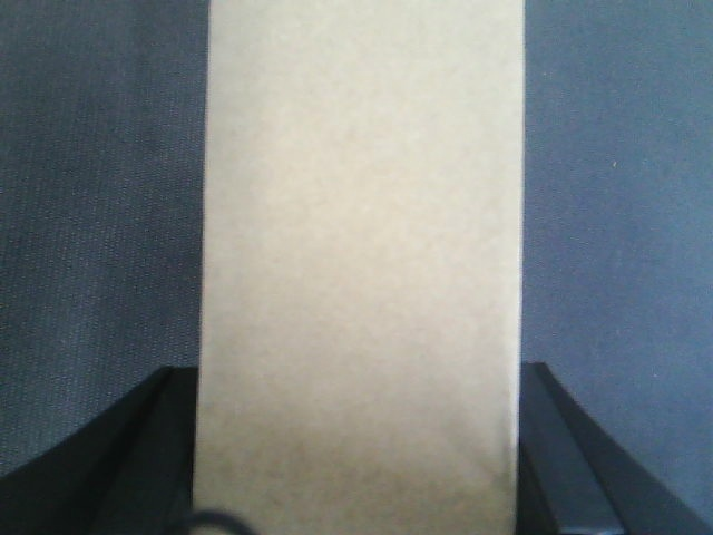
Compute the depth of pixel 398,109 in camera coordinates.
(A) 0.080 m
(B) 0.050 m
(A) 0.080 m

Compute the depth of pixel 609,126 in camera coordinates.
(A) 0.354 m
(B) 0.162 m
(A) 0.354 m

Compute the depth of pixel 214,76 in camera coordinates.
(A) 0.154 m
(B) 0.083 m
(B) 0.083 m

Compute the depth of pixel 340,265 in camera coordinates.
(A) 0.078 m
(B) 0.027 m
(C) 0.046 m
(A) 0.078 m

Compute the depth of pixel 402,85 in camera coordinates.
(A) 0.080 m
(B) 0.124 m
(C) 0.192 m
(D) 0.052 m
(A) 0.080 m

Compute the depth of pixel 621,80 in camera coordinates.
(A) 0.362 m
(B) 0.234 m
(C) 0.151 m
(A) 0.362 m

